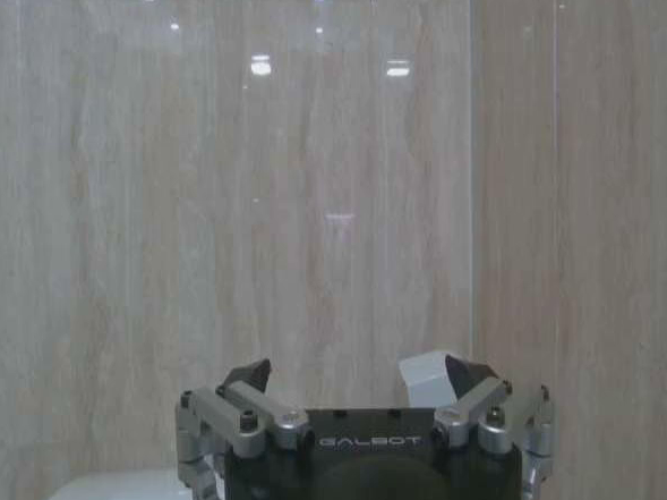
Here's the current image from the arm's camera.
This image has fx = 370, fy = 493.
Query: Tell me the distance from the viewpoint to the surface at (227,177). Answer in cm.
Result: ~66.8 cm.
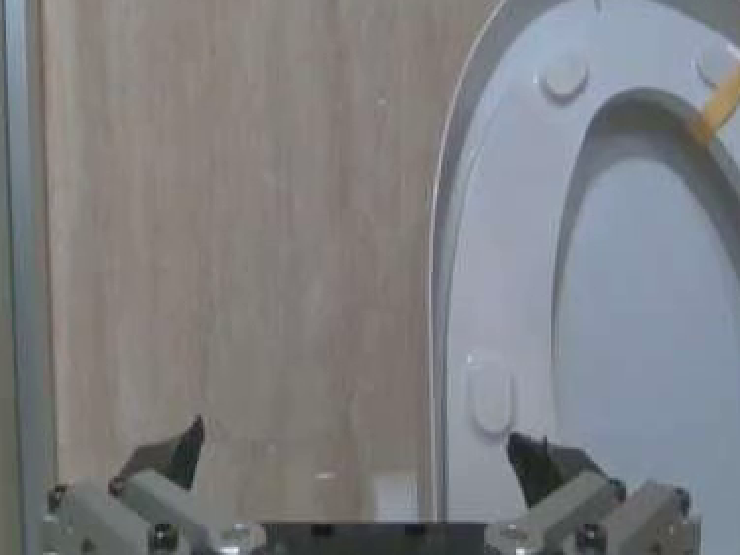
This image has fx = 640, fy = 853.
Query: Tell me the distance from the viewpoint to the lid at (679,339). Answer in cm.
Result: ~54.4 cm.
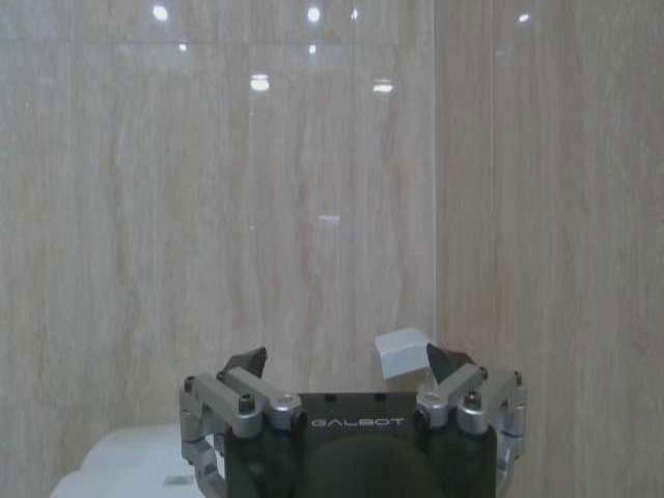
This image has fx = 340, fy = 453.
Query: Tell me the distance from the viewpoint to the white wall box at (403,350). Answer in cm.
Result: ~63.3 cm.
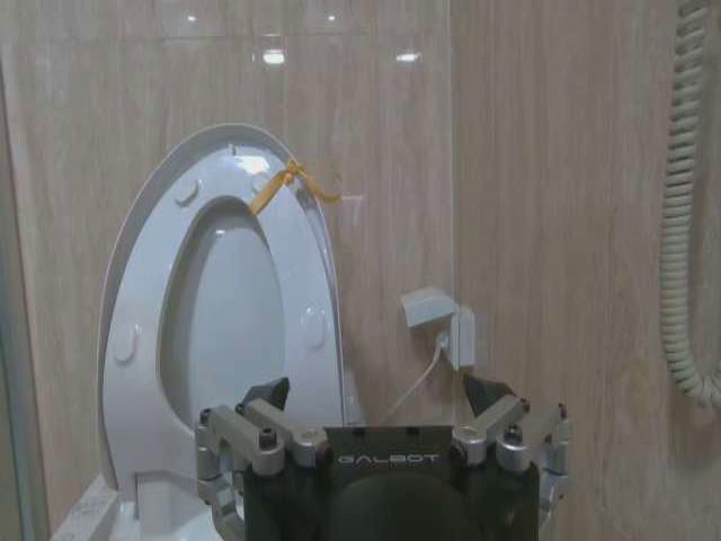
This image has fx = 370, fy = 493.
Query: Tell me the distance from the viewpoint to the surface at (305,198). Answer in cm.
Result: ~61.4 cm.
